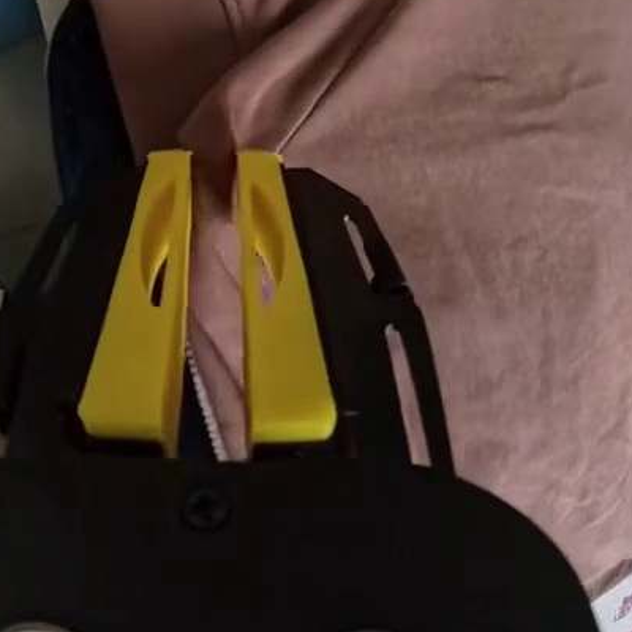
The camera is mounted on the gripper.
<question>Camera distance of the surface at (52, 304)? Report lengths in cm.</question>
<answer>7.2 cm.</answer>
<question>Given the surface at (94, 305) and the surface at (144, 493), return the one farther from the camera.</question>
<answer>The surface at (94, 305).</answer>
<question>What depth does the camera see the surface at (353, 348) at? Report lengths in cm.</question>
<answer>8.0 cm.</answer>
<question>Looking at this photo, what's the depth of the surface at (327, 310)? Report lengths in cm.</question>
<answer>8.3 cm.</answer>
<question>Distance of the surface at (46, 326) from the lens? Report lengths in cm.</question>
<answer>7.0 cm.</answer>
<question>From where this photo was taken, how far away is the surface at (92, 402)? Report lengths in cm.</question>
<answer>6.5 cm.</answer>
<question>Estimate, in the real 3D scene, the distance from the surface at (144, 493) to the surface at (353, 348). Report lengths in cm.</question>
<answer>4.1 cm.</answer>
